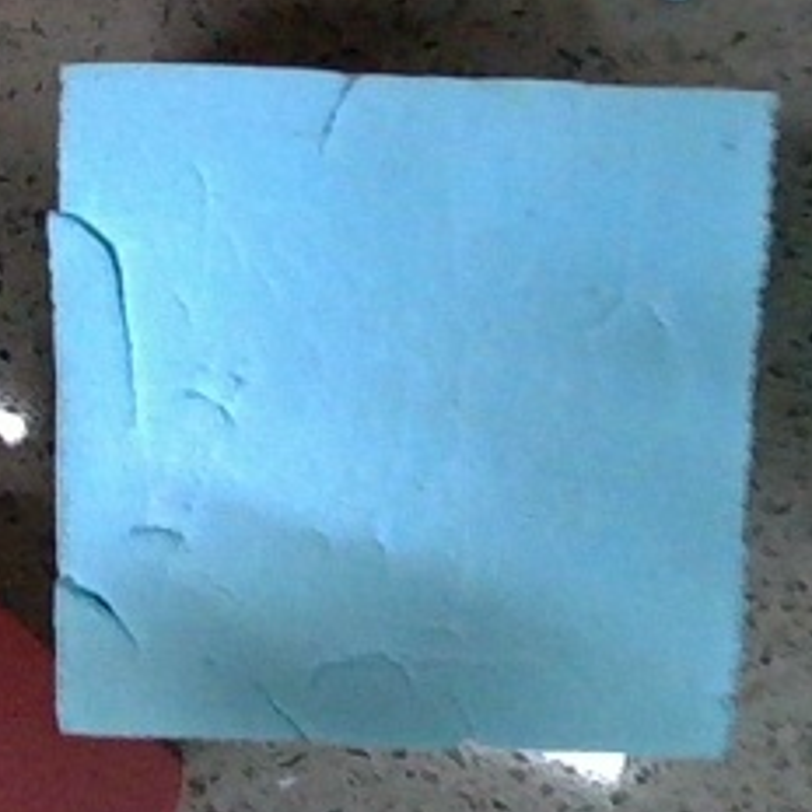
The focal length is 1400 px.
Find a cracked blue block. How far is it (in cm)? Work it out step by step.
Pixel: (411, 337)
Opposite edges: (60, 396), (749, 428)
Apparent size = √((749 - 60)² + (428 - 396)²) = 690 px
True size ≈ 5.8 cm
Depth = focal length · true size / apparent size = 1400 · 5.8 / 690 = 11.8 cm
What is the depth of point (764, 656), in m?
0.179
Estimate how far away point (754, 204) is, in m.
0.115
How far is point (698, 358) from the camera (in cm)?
11.7
